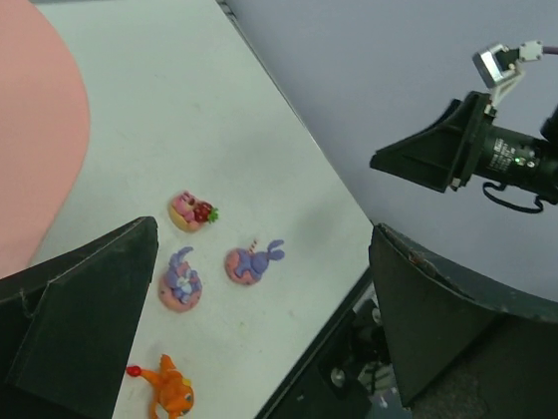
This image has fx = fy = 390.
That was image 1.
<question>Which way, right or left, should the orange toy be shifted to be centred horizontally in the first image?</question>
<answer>right</answer>
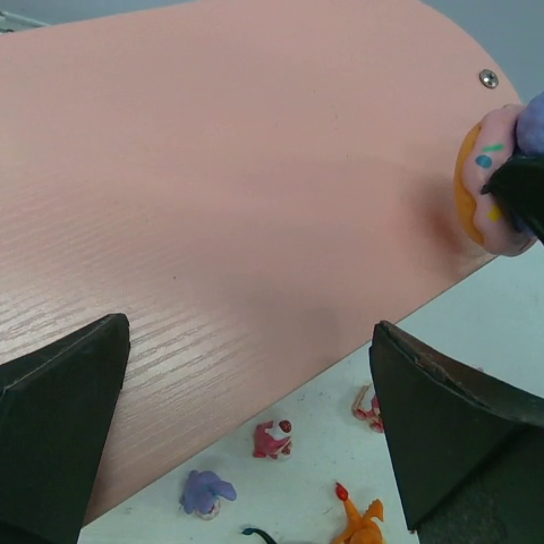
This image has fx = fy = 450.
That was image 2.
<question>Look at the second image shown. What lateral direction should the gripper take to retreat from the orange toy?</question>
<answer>left</answer>
